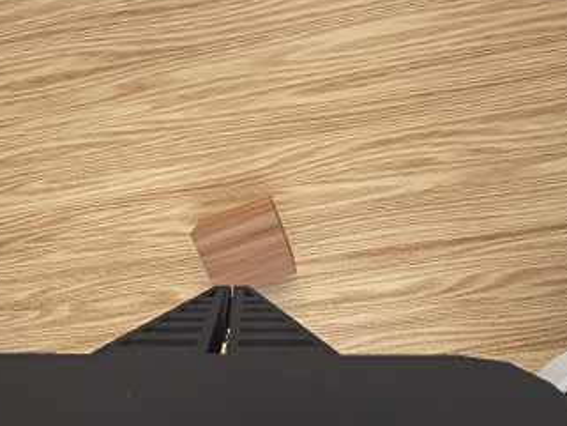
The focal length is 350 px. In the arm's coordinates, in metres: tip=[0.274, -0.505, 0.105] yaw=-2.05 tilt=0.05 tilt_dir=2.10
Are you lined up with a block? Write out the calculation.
Block: at (244, 244)
Where the gripper would land: (243, 238)
Offset right in the image ≈ 0.001 m
Offset up in the image ≈ -0.005 m
Image right, in the arm's axes = (cos(yaw), sin(yaw)) = (cos(-2.05), sin(-2.05)) = (-0.461, -0.887)
Image up, in the arm's axes = (-sin(yaw), cos(yaw)) = (0.887, -0.461)
Move = offset right * image right + offset up * image up = 0.001 * (-0.461, -0.887) + (-0.005) * (0.887, -0.461) = (-0.005, 0.001) m
Goal = tip + move = (0.274, -0.505) + (-0.005, 0.001) = (0.269, -0.504) m
Length of the move = sqrt((-0.005)^2 + 0.001^2) = 0.005 m
Lined up (within 0.02 m)? 0.005 < 0.02, so yes
